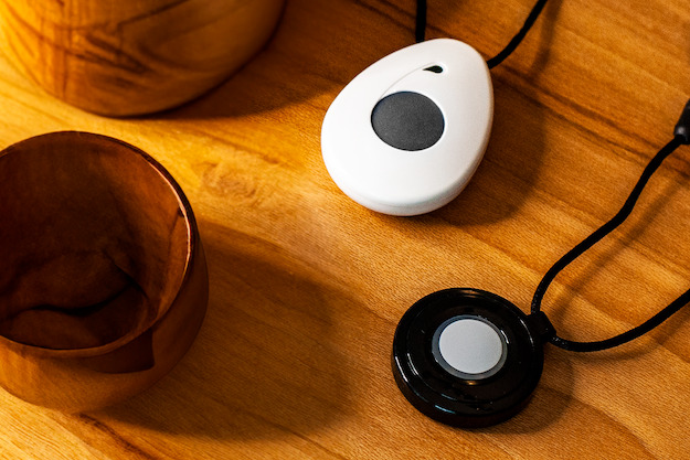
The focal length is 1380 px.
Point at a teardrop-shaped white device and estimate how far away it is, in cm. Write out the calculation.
Location: (410, 127)
Opposite edges: (348, 195), (478, 54)
Apparent span = sqrt((478 - 348)**2 + (195 - 54)**2) = 192 px
Real span ~ 4.8 cm
Distance from the camera = focal length * real span / apparent span = 1380 * 4.8 / 192 = 34.5 cm
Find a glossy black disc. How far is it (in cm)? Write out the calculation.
Location: (468, 356)
Opposite edges: (393, 354), (542, 360)
Apparent span = sqrt((542 - 393)**2 + (360 - 354)**2) = 149 px
Real span ~ 3.5 cm
Distance from the camera = focal length * real span / apparent span = 1380 * 3.5 / 149 = 32.4 cm
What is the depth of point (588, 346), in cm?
33.2
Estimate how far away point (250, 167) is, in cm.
35.5
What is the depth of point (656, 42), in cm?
38.0
